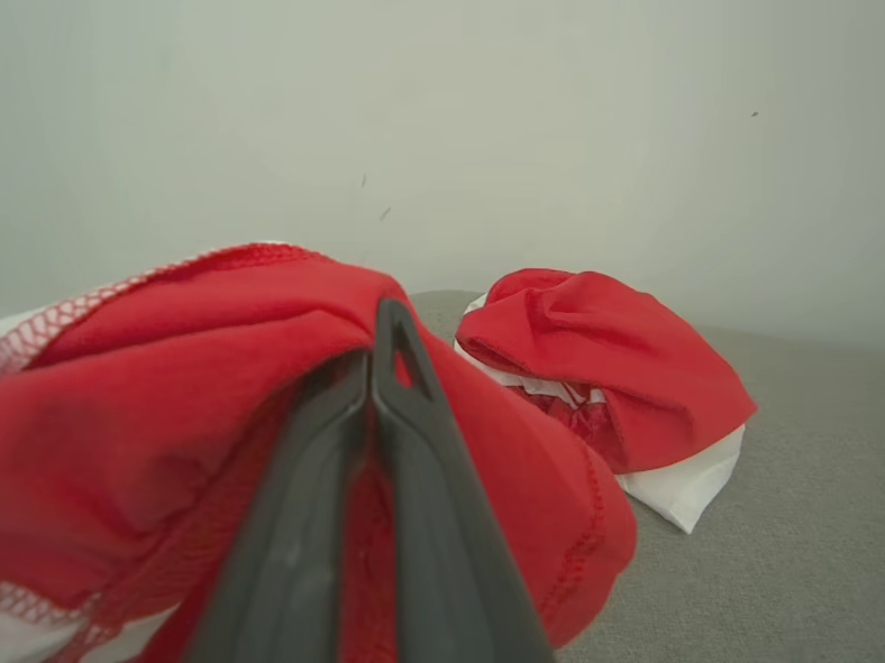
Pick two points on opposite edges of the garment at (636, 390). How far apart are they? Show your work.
Physical size ≈ 20.2 cm
Edge pixels: (502, 279), (732, 470)
Size in the image = √((732 − 502)² + (470 − 279)²) = 299 px
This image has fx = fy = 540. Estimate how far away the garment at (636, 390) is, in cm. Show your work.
Depth = focal length × physical size / size in the image = 540 × 20.2 / 299 = 36.5 cm
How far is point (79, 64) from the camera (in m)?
0.58
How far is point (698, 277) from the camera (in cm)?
67.4
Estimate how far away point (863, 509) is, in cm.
34.2
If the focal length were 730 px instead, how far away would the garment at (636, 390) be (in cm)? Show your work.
Depth = focal length × physical size / size in the image = 730 × 20.2 / 299 = 49.3 cm
